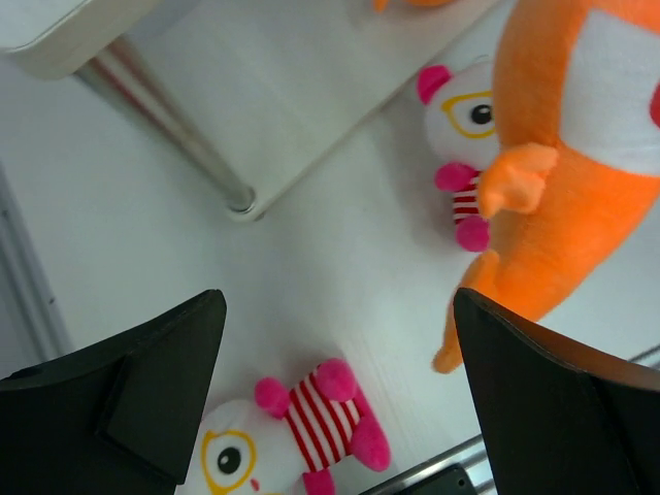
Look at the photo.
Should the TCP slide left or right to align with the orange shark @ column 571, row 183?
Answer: right
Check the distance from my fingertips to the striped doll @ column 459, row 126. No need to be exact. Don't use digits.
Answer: twenty-nine centimetres
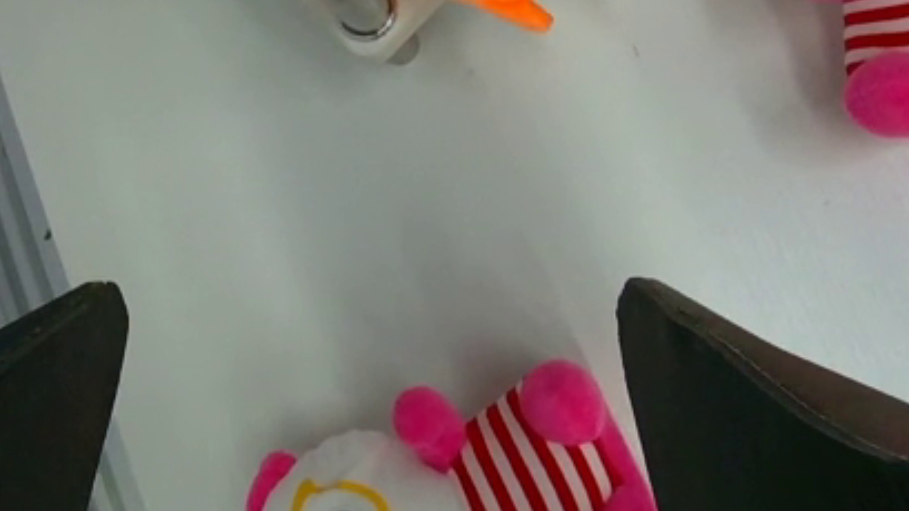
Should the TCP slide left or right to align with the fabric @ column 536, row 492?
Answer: right
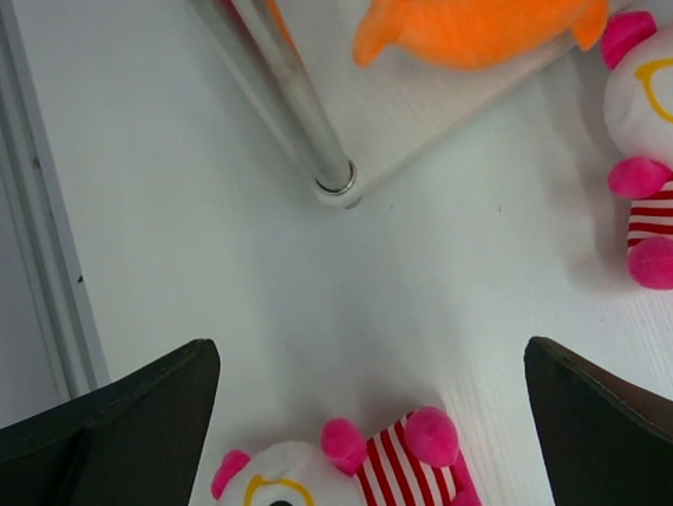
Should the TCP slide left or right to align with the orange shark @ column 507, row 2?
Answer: right
